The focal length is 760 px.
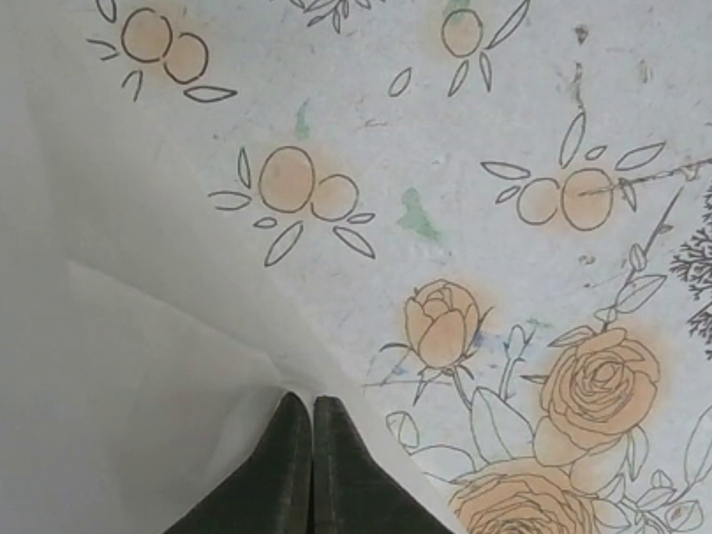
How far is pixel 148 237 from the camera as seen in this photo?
0.149 meters

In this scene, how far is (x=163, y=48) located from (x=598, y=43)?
0.083m

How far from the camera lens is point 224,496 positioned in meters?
0.091

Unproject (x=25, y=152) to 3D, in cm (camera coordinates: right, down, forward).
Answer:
(-6.3, -2.2, 14.3)

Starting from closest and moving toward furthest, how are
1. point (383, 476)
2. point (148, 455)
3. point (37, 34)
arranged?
point (383, 476)
point (37, 34)
point (148, 455)

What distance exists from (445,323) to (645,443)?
0.057 metres

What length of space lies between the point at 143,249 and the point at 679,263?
11.1cm

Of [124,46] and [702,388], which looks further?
[702,388]

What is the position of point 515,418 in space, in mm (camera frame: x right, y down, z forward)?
(35, 34, 167)

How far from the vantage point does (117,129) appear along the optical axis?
14.3 cm

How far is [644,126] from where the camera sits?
15.5 cm

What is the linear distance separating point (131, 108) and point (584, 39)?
0.087 metres

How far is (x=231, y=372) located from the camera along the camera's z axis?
157mm

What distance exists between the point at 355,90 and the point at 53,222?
64mm

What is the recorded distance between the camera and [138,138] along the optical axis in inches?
5.68

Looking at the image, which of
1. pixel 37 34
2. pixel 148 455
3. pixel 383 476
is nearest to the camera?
pixel 383 476

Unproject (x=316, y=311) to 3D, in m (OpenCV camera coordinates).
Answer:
(-0.008, 0.009, 0.156)

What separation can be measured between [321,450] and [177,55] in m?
0.078

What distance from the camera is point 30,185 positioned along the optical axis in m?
0.144

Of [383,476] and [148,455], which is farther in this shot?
[148,455]

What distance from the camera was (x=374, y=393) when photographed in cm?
16.2

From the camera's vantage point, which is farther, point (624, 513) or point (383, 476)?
point (624, 513)

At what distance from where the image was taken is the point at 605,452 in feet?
0.564
